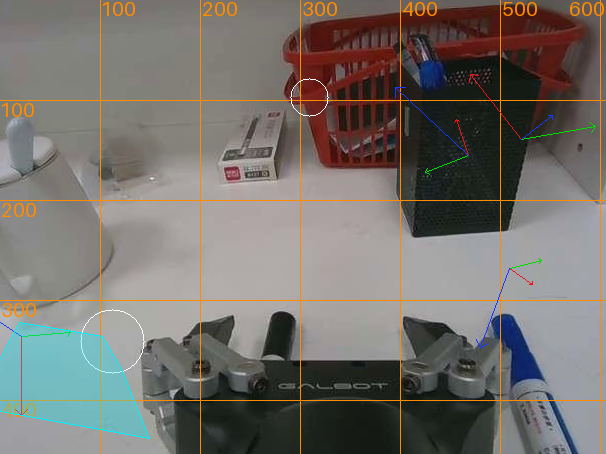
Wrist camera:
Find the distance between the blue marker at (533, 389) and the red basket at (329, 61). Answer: Approximately 27.1 centimetres.
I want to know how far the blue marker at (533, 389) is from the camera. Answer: I'd say 17.6 centimetres.
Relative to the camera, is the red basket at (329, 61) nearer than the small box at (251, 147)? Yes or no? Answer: yes
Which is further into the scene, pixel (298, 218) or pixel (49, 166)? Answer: It would be pixel (298, 218).
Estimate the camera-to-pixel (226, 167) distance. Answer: Its depth is about 39.7 centimetres.
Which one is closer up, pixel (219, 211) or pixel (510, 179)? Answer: Looks like pixel (510, 179).
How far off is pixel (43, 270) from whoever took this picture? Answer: Close to 26.2 centimetres.
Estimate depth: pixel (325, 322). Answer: Somewhere near 24.1 centimetres.
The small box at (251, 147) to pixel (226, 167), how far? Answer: Somewhere around 3.8 centimetres.
